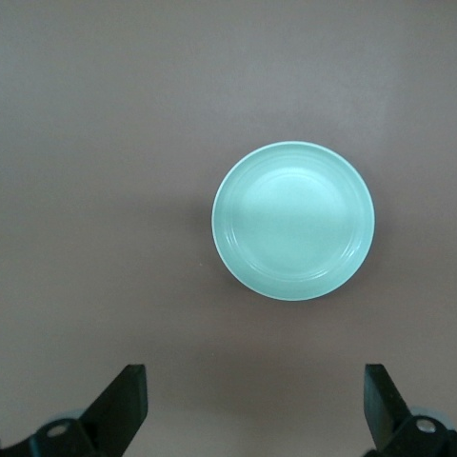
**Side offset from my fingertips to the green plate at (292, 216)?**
26 mm to the right to line up with the green plate at (292, 216).

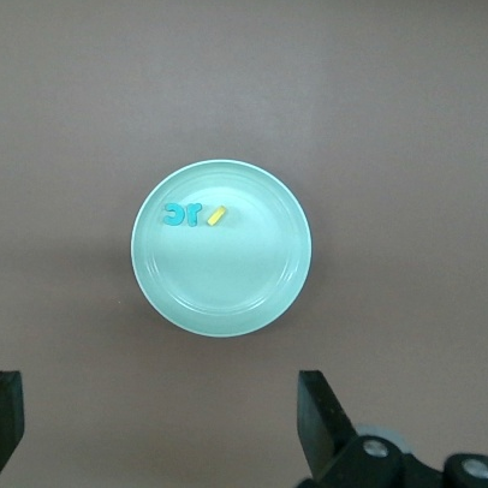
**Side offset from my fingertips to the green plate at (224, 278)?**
47 mm to the right to line up with the green plate at (224, 278).

